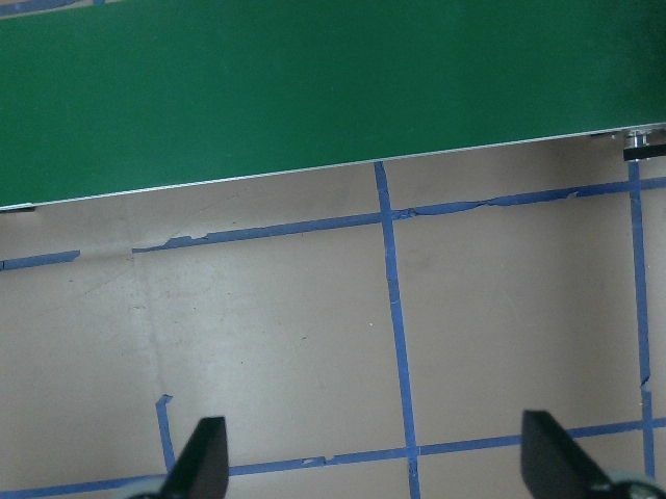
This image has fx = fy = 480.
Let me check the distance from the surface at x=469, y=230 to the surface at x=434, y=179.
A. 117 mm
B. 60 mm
B
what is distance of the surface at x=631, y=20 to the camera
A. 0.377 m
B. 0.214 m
A
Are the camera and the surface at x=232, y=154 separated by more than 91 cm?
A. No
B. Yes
A
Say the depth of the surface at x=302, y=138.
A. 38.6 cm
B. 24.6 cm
A
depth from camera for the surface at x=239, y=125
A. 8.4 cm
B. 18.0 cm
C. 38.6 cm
C
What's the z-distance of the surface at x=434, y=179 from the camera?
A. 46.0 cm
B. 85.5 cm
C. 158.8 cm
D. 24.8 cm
A
